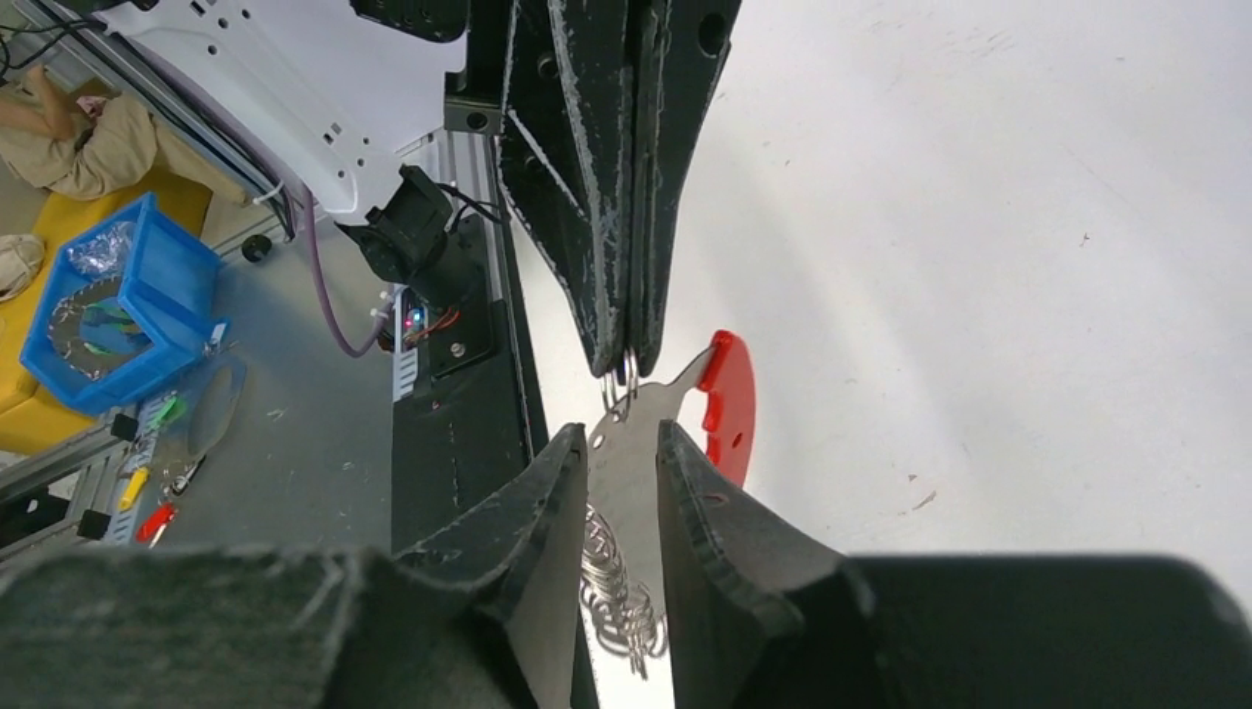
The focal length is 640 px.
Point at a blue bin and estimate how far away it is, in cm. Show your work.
Position in the image: (172, 265)
Opposite edges: (47, 388), (195, 240)
Span in pixels = sqrt((195 - 47)**2 + (388 - 240)**2) = 209 px
True span ~ 24.3 cm
Distance = focal length * true span / span in pixels = 640 * 24.3 / 209 = 74.4 cm
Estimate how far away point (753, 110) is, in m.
0.622
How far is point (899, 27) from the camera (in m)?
0.601
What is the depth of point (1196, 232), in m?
0.403
